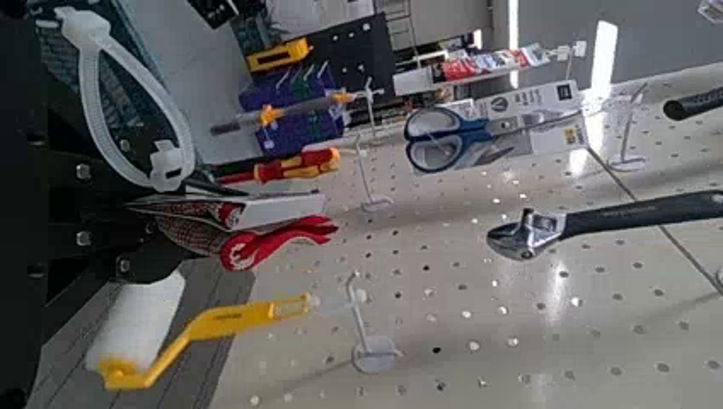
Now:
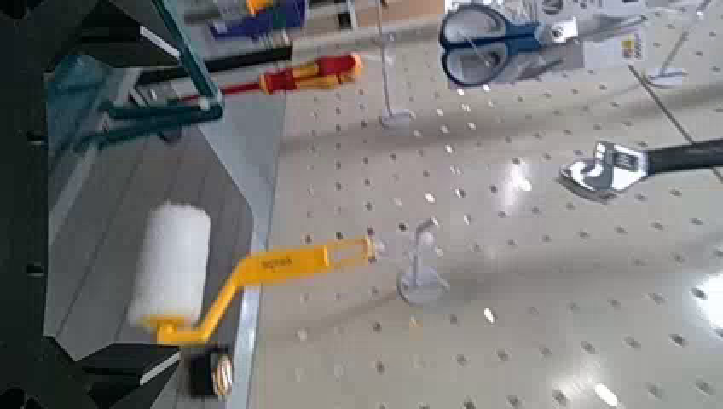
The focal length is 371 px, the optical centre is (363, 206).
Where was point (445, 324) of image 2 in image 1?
[394, 395]
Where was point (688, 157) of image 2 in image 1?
[603, 219]
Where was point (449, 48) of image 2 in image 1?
[412, 141]
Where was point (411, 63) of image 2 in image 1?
[397, 160]
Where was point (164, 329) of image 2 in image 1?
[114, 374]
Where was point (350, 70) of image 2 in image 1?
[329, 161]
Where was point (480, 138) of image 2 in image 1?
[449, 220]
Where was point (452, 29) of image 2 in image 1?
[415, 126]
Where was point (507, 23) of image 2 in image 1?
[460, 119]
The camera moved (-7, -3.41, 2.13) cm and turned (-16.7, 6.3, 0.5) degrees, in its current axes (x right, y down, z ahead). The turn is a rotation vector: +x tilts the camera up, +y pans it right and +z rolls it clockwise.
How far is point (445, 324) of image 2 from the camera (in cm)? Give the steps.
In image 1: (394, 395)
Lens distortion: small
Corrected for the turn = (394, 395) rotated by (16.7, -6.3, -0.5) degrees = (353, 273)
Shift in x = 353 − 445 = -92 px
Pixels from centre = 353 − 363 = -10 px
Depth = (focal length × move right − pixels from centre × move ahead) ÷ shift = (371 × (-7) − (-10) × 2.13) ÷ (-92) = (-2597 − (-21.3)) ÷ (-92) = -2575.7 ÷ (-92) = 28.0 cm
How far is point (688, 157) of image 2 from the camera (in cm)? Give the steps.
In image 1: (603, 219)
Lens distortion: small
Corrected for the turn = (603, 219) rotated by (16.7, -6.3, -0.5) degrees = (555, 109)
Shift in x = 555 − 688 = -133 px
Pixels from centre = 555 − 363 = 192 px
Depth = (focal length × move right − pixels from centre × move ahead) ÷ shift = (371 × (-7) − 192 × 2.13) ÷ (-133) = (-2597 − 408.96) ÷ (-133) = -3005.96 ÷ (-133) = 22.6 cm
